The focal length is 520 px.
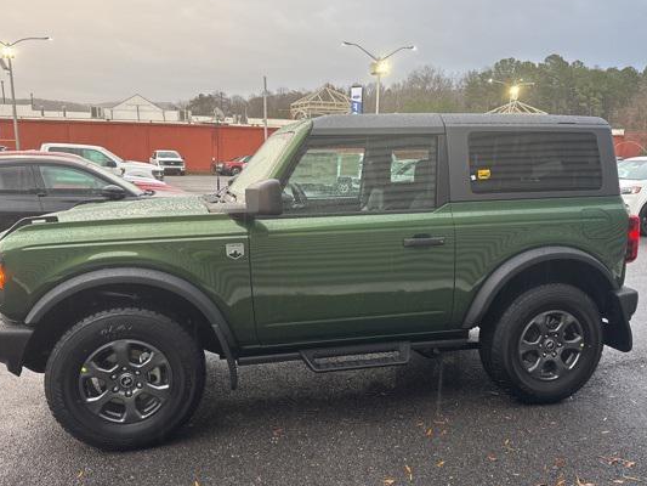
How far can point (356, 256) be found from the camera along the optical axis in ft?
10.6

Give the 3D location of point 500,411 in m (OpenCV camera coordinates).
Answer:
(1.22, 1.16, 3.55)

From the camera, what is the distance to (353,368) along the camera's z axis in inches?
128

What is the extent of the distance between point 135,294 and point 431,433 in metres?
2.03

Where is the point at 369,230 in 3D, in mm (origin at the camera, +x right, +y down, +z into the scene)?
(287, -79, 3237)

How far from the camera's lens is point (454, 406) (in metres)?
3.63

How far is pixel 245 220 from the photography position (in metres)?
3.13

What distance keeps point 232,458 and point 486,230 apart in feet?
6.91

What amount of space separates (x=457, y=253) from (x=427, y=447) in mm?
1215

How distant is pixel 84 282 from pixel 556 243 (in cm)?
297

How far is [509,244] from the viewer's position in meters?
3.43

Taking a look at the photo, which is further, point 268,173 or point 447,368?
point 447,368

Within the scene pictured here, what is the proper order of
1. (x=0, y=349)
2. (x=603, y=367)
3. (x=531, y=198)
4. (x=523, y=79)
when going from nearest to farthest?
1. (x=0, y=349)
2. (x=531, y=198)
3. (x=603, y=367)
4. (x=523, y=79)

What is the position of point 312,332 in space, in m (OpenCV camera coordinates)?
(-0.07, 0.57, 3.31)

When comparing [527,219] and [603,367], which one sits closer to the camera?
[527,219]

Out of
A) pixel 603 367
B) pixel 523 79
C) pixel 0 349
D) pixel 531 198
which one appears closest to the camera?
pixel 0 349

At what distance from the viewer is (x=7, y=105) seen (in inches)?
3133

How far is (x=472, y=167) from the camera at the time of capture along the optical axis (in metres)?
3.43

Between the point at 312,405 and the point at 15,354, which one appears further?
the point at 312,405

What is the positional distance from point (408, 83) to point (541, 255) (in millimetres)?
62181

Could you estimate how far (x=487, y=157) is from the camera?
3460 mm

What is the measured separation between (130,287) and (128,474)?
3.41ft

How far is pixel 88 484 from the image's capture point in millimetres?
2765
